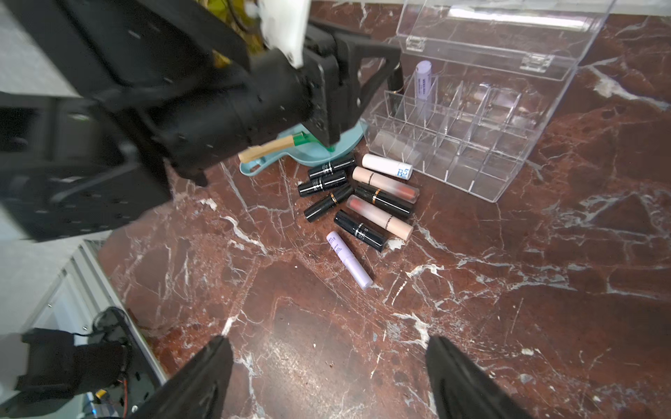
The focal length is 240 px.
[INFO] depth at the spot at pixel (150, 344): 15 inches
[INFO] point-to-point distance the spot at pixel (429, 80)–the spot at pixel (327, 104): 7 inches
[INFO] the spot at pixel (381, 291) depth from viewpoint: 12 inches
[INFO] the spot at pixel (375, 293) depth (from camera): 12 inches
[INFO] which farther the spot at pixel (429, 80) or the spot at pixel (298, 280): The spot at pixel (298, 280)
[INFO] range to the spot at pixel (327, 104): 7 inches
